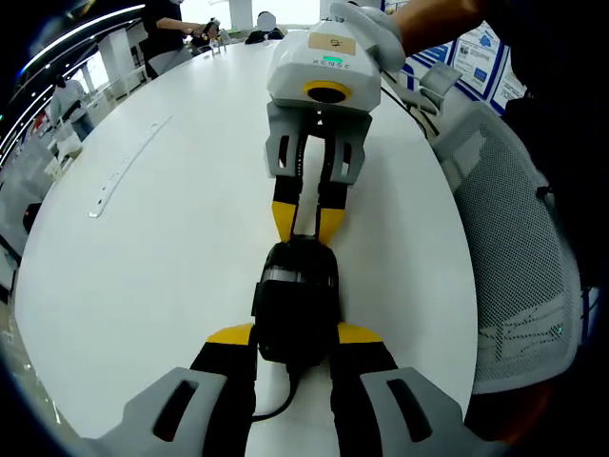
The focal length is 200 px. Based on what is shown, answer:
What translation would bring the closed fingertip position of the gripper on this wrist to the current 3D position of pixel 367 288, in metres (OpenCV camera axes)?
(0.065, -0.003, 0.072)

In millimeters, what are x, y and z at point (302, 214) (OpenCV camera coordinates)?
(3, -20, 225)

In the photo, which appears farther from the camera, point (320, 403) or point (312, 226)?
point (312, 226)

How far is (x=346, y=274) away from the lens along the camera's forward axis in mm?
194

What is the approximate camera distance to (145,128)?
0.35 metres

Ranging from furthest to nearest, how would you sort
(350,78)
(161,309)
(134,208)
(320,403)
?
(134,208) > (161,309) > (320,403) > (350,78)

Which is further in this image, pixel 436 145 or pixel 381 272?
pixel 436 145

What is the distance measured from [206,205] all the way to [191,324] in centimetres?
14.1

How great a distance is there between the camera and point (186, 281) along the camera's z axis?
0.597 ft

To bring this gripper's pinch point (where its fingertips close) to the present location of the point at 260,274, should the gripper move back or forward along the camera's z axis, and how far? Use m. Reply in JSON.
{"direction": "forward", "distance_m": 0.075}

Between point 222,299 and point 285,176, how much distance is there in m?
0.13

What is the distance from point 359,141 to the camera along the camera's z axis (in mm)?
152

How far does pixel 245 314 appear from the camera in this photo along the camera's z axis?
171mm

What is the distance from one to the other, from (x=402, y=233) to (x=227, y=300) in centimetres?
20.7

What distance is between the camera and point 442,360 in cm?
14.5

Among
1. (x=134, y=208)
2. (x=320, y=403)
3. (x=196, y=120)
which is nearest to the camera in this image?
(x=320, y=403)

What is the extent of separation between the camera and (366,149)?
0.29 meters

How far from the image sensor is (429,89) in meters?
1.29

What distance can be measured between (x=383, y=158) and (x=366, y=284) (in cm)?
20.2

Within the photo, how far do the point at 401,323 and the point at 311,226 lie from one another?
142mm

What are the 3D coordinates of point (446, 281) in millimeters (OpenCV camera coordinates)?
(178, 59, 190)

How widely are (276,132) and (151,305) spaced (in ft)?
0.71

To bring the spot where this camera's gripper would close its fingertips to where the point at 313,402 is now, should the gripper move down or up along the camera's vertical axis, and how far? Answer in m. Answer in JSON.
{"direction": "down", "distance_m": 0.093}

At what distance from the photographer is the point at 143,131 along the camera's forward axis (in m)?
0.34

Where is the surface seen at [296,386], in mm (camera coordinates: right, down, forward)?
(-3, 130, 134)

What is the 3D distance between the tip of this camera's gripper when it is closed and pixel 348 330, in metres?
0.03
